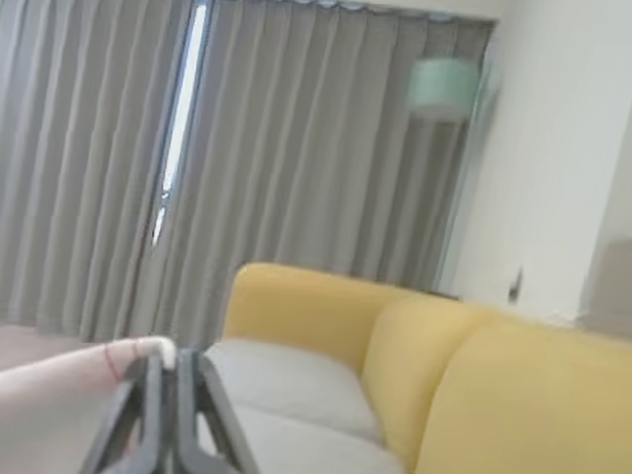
> Pick the nearer of the spot at pixel (179, 175) and the spot at pixel (488, 438).
spot at pixel (488, 438)
> What distance separates the spot at pixel (331, 126) from the spot at pixel (276, 248)? In m, please.
0.71
> In this photo, does the spot at pixel (276, 248) lie less than 2 m from the point the shot was taken from? Write 1 for yes and 0 for no.
0
> What distance separates the spot at pixel (351, 241) from the camera? In m, please.
3.65
> Please report the distance between the lens and the spot at pixel (347, 174). In m, please.
3.68
> Looking at this photo, what's the depth of the spot at pixel (37, 25)? In m, please.
3.70
> Report the depth value at the spot at pixel (331, 126). In m, please.
3.69
